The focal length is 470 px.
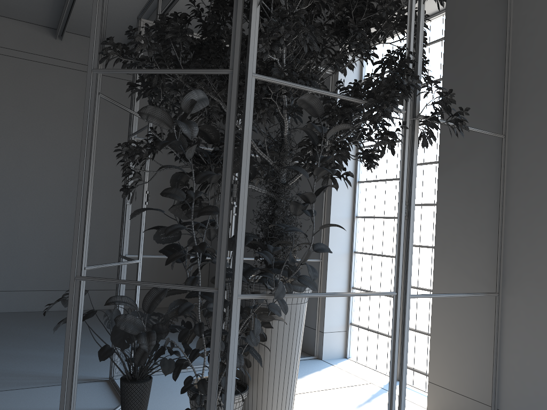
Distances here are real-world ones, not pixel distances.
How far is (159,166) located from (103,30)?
204 inches

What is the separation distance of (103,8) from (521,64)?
287cm

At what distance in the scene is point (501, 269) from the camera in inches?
133

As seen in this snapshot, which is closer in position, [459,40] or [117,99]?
[459,40]

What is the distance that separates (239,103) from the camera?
2.95 meters

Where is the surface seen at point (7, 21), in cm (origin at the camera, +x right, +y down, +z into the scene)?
(-391, -270, 698)

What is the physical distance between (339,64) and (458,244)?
5.51 ft

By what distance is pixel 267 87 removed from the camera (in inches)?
117

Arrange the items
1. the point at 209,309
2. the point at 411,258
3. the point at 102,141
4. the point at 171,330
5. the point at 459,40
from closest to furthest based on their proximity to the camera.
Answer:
the point at 209,309, the point at 411,258, the point at 171,330, the point at 459,40, the point at 102,141

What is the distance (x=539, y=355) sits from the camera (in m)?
3.10

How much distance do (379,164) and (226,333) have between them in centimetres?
309

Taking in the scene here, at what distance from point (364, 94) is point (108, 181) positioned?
5.26 meters

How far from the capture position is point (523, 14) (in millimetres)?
3392

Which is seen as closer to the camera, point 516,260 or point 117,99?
point 516,260

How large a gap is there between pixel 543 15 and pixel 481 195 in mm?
1301

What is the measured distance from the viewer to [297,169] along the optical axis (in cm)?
243

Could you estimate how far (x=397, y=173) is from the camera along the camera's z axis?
5.14 meters

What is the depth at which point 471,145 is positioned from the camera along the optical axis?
3683 millimetres

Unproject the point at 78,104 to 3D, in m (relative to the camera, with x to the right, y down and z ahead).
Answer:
(-3.06, -1.58, 7.45)

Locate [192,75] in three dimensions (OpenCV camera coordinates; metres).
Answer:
(-0.53, -0.84, 3.06)

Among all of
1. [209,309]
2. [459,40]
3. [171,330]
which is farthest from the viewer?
[459,40]

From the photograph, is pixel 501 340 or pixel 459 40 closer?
pixel 501 340

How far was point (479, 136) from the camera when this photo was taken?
3625 millimetres
